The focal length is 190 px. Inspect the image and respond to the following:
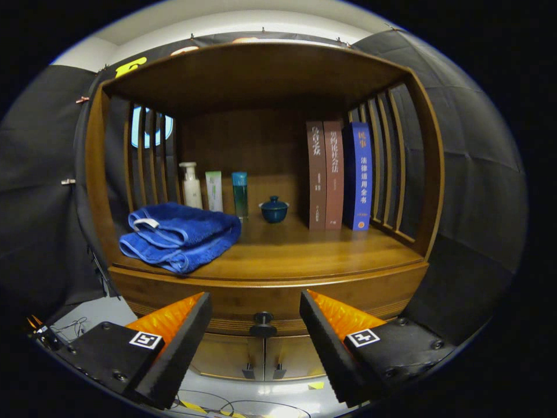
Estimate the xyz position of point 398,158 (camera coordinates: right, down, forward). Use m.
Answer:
(0.246, -0.118, 0.317)

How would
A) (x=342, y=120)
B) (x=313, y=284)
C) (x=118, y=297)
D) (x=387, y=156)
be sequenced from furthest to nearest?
(x=118, y=297) → (x=342, y=120) → (x=387, y=156) → (x=313, y=284)

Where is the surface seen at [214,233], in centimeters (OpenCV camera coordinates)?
(-10.6, 4.6, 30.1)

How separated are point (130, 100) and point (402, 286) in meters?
0.669

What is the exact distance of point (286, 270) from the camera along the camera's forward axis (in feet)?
0.823

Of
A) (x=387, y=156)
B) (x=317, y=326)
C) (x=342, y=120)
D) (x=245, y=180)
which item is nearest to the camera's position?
(x=317, y=326)

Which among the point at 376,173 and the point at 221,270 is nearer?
the point at 221,270

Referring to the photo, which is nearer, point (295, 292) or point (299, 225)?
point (295, 292)

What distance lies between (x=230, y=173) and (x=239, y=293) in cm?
42.6

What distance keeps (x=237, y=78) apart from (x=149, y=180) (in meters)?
0.335

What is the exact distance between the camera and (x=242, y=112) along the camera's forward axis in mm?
515

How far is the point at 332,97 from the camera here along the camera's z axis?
1.348ft

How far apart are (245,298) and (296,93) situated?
1.675ft

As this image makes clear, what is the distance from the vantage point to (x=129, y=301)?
0.219 meters

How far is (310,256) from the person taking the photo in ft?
0.959

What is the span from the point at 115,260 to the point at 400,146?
0.597 metres

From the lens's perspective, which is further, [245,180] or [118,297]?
[118,297]

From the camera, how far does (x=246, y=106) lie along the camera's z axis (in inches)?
19.11

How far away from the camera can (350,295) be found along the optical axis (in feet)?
0.744

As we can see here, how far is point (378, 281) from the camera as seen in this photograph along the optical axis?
0.740 feet

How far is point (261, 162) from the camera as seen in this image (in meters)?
0.550

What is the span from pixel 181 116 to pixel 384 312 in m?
0.763

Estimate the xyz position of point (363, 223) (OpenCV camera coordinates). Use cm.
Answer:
(19.5, 3.6, 40.2)
